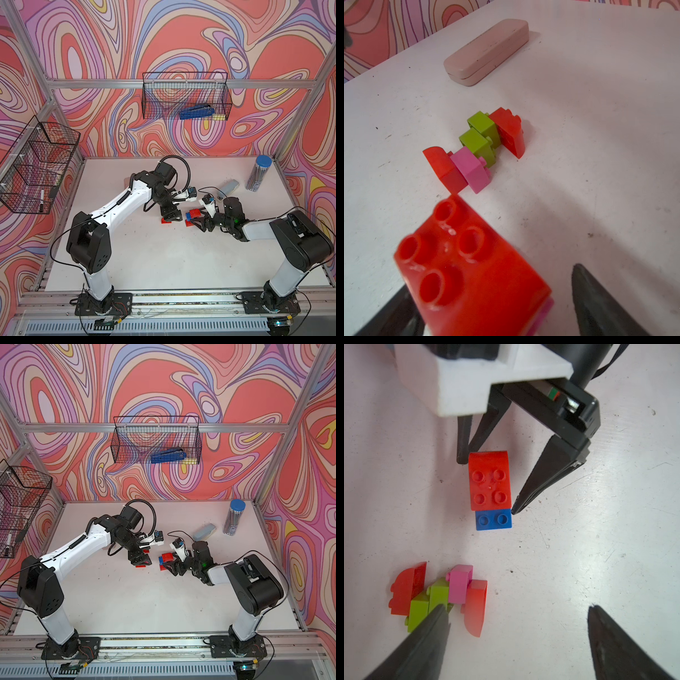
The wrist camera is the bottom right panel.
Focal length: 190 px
> distance left right from fingers to the blue brick at (493, 521)?
Left 0.8in.
> Which way should the end effector shift to line up with the red four-stud brick at (490, 481), left or right?
Left.
> Guess how far the red four-stud brick at (490, 481) is from the lens.
6.6in.
> What is the up/down distance the TCP must travel in the tool frame to align with the red four-stud brick at (490, 481)?
Up 1.3in.
